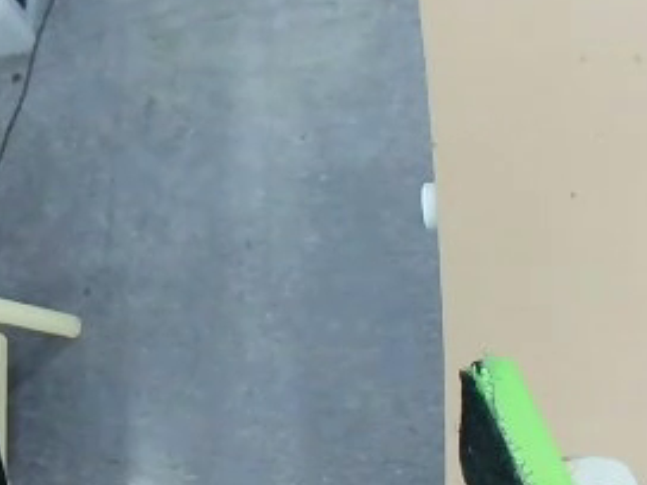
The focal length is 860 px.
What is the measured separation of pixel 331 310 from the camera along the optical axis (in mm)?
1399

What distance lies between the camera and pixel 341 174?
57.64 inches

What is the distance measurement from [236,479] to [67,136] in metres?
0.731

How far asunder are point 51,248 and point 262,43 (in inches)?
21.59

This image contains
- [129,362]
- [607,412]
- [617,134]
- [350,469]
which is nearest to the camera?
[607,412]

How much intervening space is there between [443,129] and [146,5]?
4.268ft

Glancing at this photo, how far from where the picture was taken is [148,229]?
1.508 m

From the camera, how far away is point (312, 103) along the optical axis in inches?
59.55

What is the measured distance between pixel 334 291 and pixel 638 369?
98.1cm

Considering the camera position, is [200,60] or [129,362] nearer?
[129,362]

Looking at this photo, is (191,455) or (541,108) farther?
(191,455)

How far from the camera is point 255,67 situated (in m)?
1.558

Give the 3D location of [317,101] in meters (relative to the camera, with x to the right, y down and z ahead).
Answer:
(-0.008, -0.249, 1.511)

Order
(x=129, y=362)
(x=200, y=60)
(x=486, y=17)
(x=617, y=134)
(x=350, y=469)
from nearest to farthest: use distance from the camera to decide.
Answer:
(x=617, y=134), (x=486, y=17), (x=350, y=469), (x=129, y=362), (x=200, y=60)

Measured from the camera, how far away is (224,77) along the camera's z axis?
1566mm

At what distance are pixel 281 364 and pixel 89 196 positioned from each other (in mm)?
491

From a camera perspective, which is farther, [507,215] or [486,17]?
[486,17]

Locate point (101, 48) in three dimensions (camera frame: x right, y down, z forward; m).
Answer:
(-0.440, -0.386, 1.650)

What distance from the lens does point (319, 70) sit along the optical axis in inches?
60.18

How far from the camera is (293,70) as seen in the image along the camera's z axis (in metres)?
1.539

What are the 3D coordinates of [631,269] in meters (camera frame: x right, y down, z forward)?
(0.168, 0.017, 0.452)

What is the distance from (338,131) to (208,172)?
24.3 cm

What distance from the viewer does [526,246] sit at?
1.532 ft
